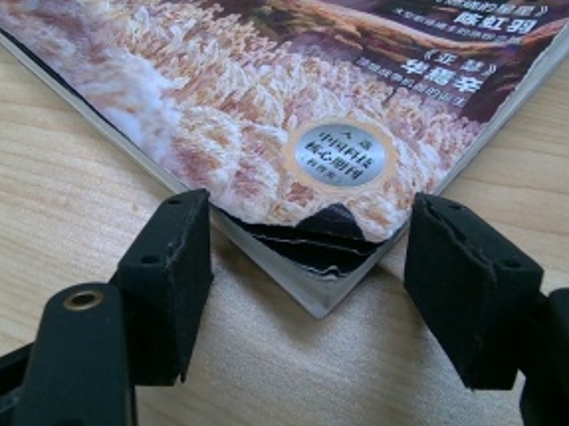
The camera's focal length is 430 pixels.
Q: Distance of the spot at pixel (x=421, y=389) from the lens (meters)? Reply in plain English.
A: From the viewpoint of this photo, the spot at pixel (x=421, y=389) is 0.097 meters away.
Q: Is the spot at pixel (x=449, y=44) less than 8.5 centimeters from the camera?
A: No
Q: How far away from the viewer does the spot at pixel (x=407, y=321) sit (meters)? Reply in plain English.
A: The spot at pixel (x=407, y=321) is at a depth of 0.106 meters.
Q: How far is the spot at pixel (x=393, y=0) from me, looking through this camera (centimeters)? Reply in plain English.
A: From the viewpoint of this photo, the spot at pixel (x=393, y=0) is 16.0 centimeters away.
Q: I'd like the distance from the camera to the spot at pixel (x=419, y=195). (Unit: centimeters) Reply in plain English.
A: The camera is separated from the spot at pixel (x=419, y=195) by 9.2 centimeters.
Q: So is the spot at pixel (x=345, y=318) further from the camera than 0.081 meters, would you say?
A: Yes
